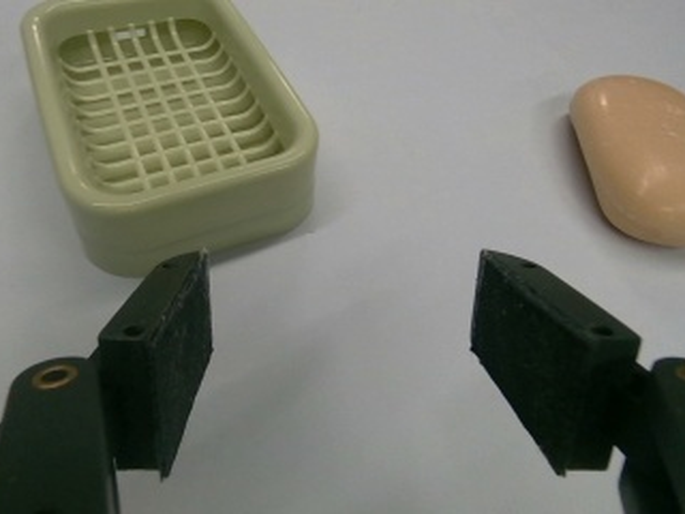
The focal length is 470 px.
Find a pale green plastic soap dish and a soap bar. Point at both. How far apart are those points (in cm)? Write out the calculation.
Pale green plastic soap dish: at (180, 131), depth ~ 17.4 cm
Soap bar: at (660, 163), depth ~ 17.8 cm
Difference in the image plane ~ 18.4 cm
Depth difference = 17.8 - 17.4 = 0.4 cm
Distance = sqrt(difference in the image plane**2 + depth difference**2) = sqrt(18.4**2 + 0.4**2) = 18.4 cm
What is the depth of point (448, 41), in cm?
25.7
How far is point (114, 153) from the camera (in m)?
0.169
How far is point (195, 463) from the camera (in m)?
0.126
